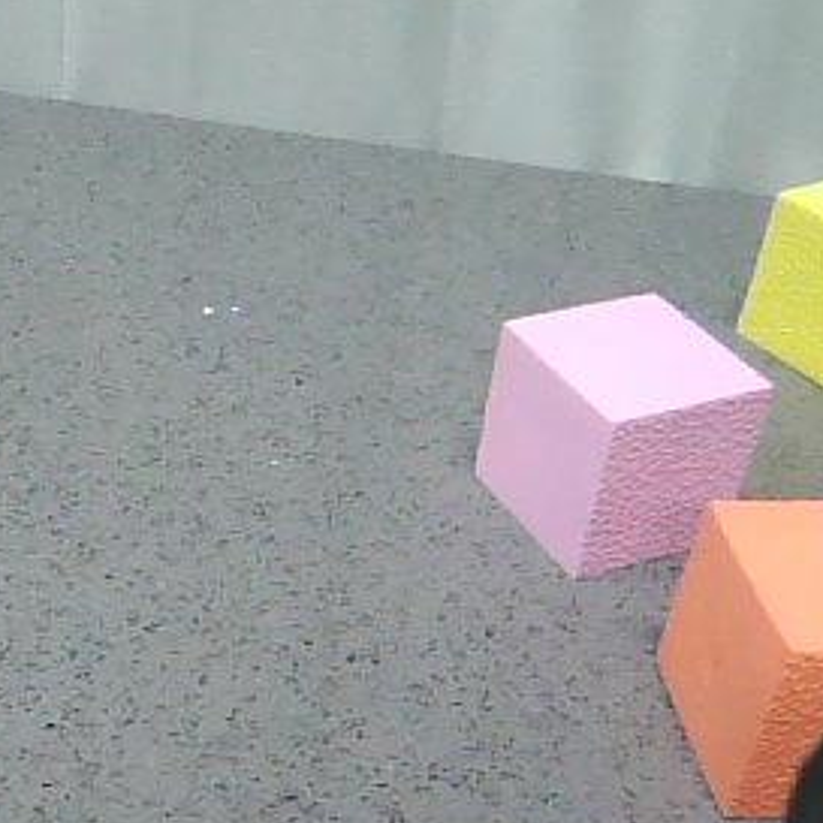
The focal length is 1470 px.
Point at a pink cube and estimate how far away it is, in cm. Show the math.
Location: (622, 411)
Endpoints: (519, 517), (699, 326)
Apparent size = √((699 - 519)² + (517 - 326)²) = 262 px
True size ≈ 8.2 cm
Distance = focal length × true size / apparent size = 1470 × 8.2 / 262 = 46.0 cm
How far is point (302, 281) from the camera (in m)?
0.601
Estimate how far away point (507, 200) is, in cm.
68.0
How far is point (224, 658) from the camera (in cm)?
42.3
